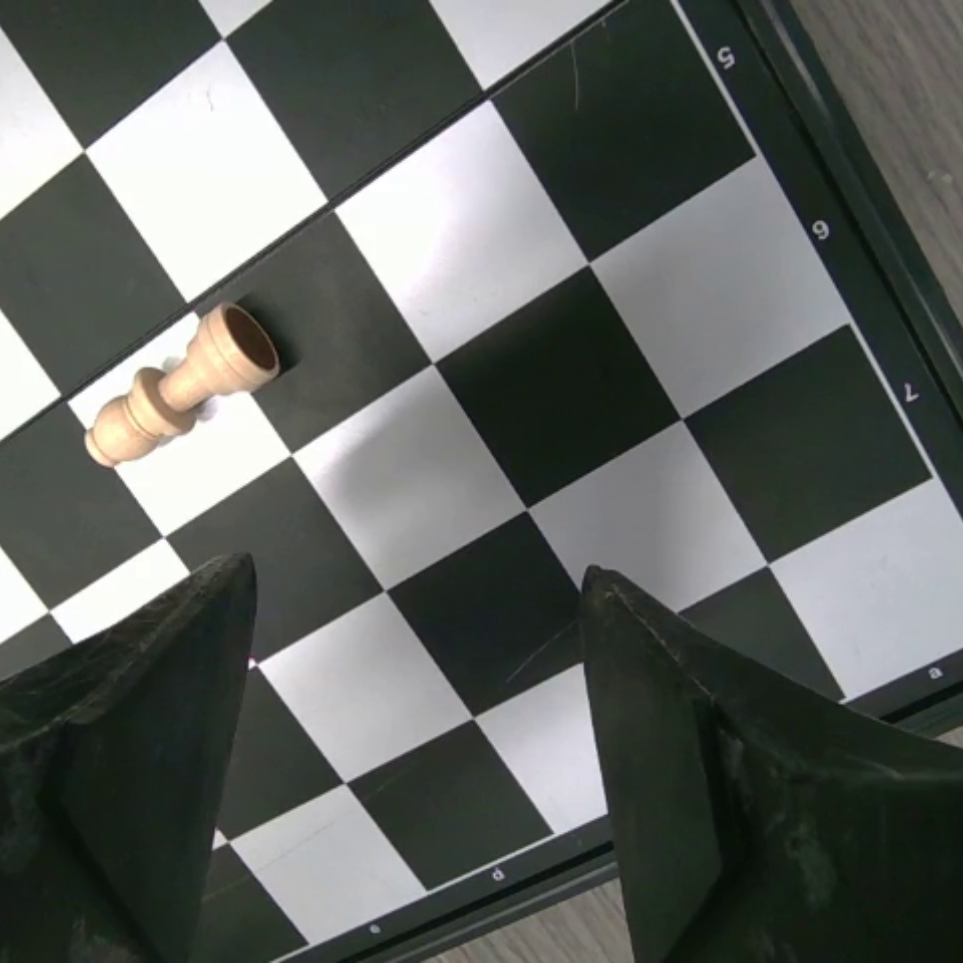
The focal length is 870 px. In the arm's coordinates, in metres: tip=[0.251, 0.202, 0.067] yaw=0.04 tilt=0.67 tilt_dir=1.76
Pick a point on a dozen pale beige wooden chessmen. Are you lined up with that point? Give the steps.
Dozen pale beige wooden chessmen: pixel (231, 362)
Spot straight below the gripper: (432, 528)
Gap right in the picture: about -0.037 m
Gap up in the picture: about 0.035 m
Picture right, in the arm's axes = (cos(yaw), sin(yaw)) = (cos(0.04), sin(0.04)) = (0.999, 0.040)
Picture up, in the arm's axes = (-sin(yaw), cos(yaw)) = (-0.040, 0.999)
Move = gap right * picture right + gap up * picture up = -0.037 * (0.999, 0.040) + 0.035 * (-0.040, 0.999) = (-0.038, 0.033) m
Goal = tip + move = (0.251, 0.202) + (-0.038, 0.033) = (0.213, 0.235) m
Distance to move = sqrt((-0.038)^2 + 0.033^2) = 0.050 m
Lined up (within 0.02 m)? 0.050 >= 0.02, so no
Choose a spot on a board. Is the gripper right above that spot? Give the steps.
Board: pixel (532, 205)
Spot straight below the gripper: (432, 528)
Gap right in the picture: about 0.019 m
Gap up in the picture: about 0.065 m
Picture right, in the arm's axes = (cos(yaw), sin(yaw)) = (cos(0.04), sin(0.04)) = (0.999, 0.040)
Picture up, in the arm's axes = (-sin(yaw), cos(yaw)) = (-0.040, 0.999)
Move = gap right * picture right + gap up * picture up = 0.019 * (0.999, 0.040) + 0.065 * (-0.040, 0.999) = (0.016, 0.066) m
Goal = tip + move = (0.251, 0.202) + (0.016, 0.066) = (0.267, 0.268) m
Distance to move = sqrt(0.016^2 + 0.066^2) = 0.068 m
Lined up (within 0.02 m)? 0.068 >= 0.02, so no
